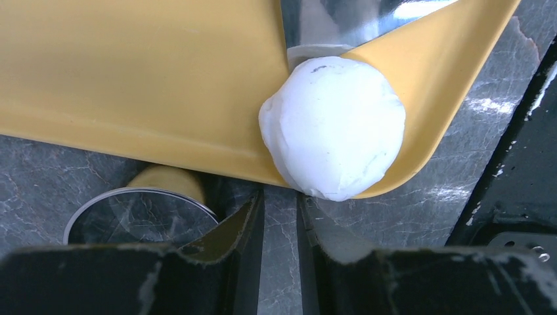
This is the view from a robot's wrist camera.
**What translation vector, in meters, points from the camera to the white dough? Axes: x forward, y left, z up.**
(0.106, -0.019, 0.016)

